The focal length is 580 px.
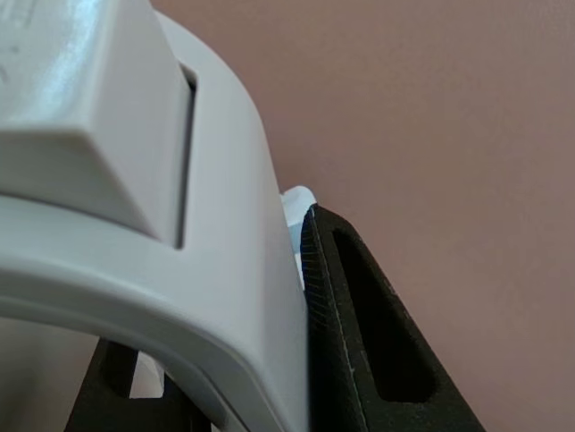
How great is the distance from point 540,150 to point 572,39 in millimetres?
66

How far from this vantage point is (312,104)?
37.8cm

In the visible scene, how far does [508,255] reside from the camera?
0.41m

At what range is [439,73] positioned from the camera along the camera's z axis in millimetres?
339

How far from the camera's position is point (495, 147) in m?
0.36

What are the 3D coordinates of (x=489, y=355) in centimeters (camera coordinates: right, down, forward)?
(15.6, 11.0, 47.0)

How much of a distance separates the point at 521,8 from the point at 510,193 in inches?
4.53

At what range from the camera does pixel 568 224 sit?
37.7 centimetres

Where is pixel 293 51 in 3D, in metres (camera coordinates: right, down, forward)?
(0.002, -0.100, 0.359)

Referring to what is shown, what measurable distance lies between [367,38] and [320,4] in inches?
1.27

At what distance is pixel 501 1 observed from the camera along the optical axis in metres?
0.30

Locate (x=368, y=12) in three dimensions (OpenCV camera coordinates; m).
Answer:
(0.042, -0.111, 0.328)

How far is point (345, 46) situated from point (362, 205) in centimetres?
11.7

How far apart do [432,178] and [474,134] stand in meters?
0.04

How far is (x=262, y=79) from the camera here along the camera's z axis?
14.83 inches

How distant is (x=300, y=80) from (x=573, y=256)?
205 millimetres

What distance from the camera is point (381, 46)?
0.34 m

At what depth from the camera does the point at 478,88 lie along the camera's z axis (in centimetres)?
33.8
